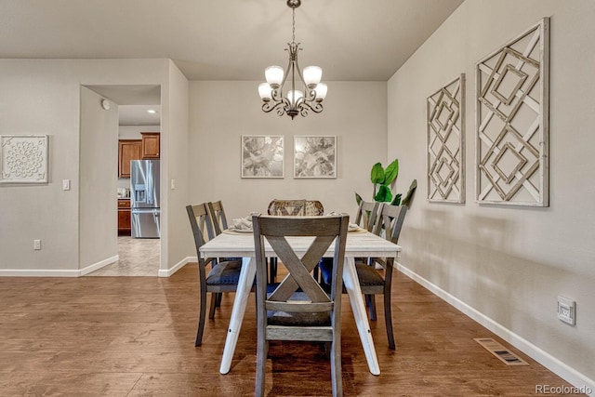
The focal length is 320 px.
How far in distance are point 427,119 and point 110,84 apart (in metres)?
3.71

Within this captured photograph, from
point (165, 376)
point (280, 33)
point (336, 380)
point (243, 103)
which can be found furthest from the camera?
point (243, 103)

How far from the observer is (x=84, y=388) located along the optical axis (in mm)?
1682

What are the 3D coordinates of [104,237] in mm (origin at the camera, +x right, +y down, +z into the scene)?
(-2703, 547, 4527)

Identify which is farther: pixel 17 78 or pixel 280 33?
pixel 17 78

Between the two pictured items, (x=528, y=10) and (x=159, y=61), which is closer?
(x=528, y=10)

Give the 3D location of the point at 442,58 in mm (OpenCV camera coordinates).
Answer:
(1390, -1349, 3105)

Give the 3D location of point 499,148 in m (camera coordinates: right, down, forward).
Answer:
(1.39, -0.34, 2.22)

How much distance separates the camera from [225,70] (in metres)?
4.24

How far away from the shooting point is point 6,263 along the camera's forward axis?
3928 mm

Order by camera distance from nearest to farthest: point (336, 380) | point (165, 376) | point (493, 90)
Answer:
point (336, 380) < point (165, 376) < point (493, 90)

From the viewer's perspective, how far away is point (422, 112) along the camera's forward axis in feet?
11.7

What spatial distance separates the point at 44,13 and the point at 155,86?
3.98 ft

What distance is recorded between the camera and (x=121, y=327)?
242 cm

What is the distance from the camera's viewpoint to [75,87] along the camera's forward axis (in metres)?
3.90

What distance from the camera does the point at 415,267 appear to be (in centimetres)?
377

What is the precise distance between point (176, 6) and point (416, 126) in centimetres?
272

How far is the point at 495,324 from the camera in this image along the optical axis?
229 cm

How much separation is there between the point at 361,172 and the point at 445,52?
199 centimetres

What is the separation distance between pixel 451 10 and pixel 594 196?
2.08 meters

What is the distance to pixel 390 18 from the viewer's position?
2951mm

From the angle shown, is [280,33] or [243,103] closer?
[280,33]

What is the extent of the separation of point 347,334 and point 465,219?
4.46ft
